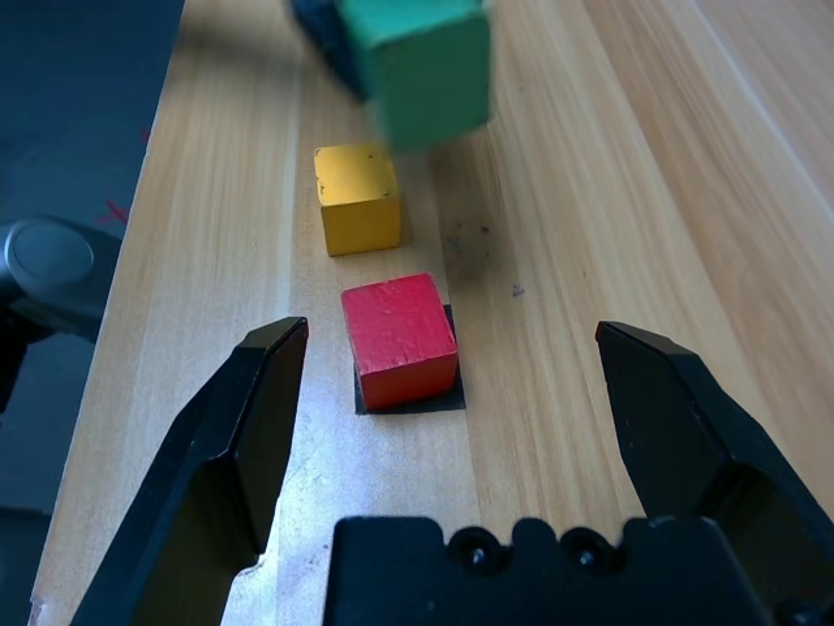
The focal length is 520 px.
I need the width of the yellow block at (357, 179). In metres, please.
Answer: 0.037 metres wide.
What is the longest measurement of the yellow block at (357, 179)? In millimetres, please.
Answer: close to 53 millimetres
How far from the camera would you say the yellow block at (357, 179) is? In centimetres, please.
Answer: 24.9 centimetres, roughly.
